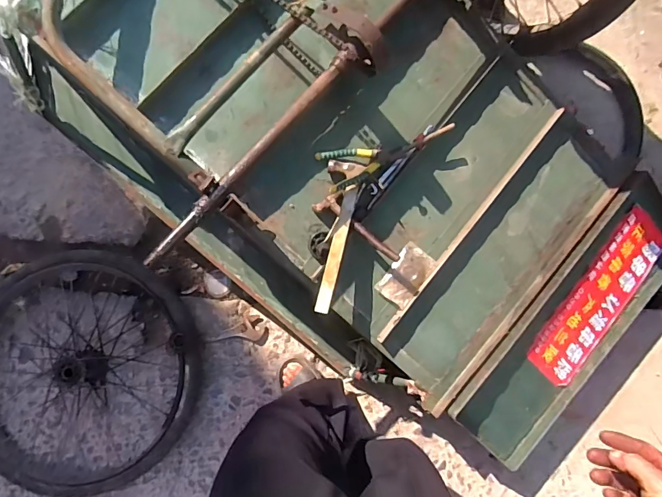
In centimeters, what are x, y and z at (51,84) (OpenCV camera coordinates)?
(-70.4, -41.2, 110.2)

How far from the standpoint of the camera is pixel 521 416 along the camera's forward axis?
1079 millimetres

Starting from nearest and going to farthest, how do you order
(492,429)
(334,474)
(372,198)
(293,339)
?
(334,474), (372,198), (492,429), (293,339)

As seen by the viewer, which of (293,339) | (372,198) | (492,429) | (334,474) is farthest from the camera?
(293,339)

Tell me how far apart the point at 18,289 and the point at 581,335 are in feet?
5.05

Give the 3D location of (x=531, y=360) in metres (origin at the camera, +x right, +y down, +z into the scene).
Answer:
(0.491, 0.272, 1.050)

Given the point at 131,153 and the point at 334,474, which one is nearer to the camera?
the point at 334,474

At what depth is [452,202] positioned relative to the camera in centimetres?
99.2

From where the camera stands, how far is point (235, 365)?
48.97 inches

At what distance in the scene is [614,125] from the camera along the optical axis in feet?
4.46

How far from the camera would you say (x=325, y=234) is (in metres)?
0.93

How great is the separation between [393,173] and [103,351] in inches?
38.16

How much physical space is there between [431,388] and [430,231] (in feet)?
1.19

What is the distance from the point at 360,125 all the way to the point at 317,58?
6.67 inches

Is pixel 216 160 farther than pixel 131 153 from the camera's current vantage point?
No

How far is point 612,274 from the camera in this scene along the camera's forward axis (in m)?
1.09

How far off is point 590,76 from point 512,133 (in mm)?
613

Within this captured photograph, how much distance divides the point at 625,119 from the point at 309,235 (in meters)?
1.10

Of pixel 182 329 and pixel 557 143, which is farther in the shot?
pixel 182 329

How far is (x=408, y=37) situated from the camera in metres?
0.95

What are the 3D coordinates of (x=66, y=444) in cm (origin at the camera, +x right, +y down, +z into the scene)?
(-73.9, 54.9, 122.2)

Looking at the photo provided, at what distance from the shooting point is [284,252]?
0.94m

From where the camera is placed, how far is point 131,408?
123.9 cm
